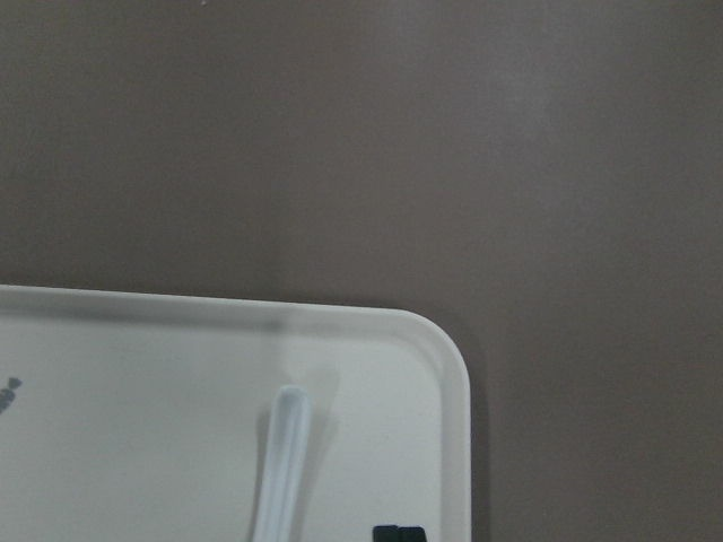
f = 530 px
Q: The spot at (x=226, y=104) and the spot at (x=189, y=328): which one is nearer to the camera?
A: spot at (x=189, y=328)
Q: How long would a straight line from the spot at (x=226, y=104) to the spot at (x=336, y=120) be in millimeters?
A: 56
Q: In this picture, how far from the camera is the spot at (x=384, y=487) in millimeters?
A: 223
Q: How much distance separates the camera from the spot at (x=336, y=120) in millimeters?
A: 271
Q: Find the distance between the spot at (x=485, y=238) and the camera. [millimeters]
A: 262
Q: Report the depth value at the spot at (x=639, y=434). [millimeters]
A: 244
